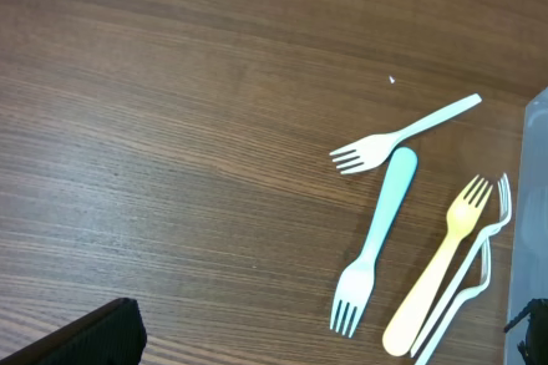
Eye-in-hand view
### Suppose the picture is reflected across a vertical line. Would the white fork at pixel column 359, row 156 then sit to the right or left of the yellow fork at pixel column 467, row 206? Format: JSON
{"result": "right"}

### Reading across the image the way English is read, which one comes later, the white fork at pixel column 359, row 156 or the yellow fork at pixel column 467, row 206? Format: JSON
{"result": "the yellow fork"}

